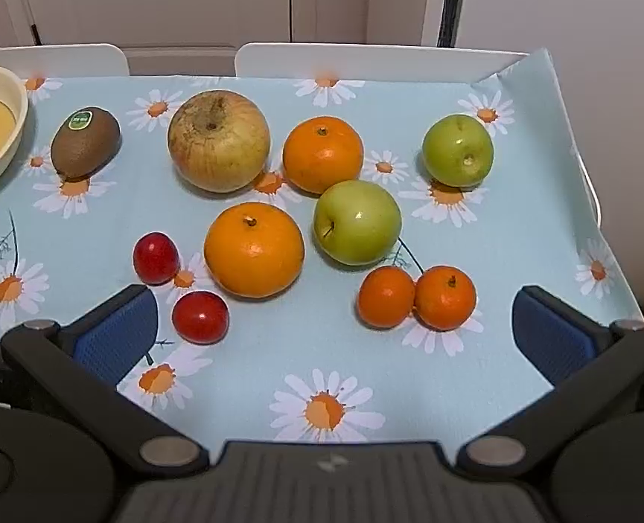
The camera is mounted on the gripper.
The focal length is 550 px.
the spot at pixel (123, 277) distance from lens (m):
0.36
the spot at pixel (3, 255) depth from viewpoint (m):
0.36
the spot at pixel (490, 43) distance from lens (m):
0.53
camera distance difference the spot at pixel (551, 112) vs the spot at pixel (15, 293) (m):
0.06
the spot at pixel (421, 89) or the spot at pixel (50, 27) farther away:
spot at pixel (50, 27)
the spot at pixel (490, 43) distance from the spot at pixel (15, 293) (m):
0.50
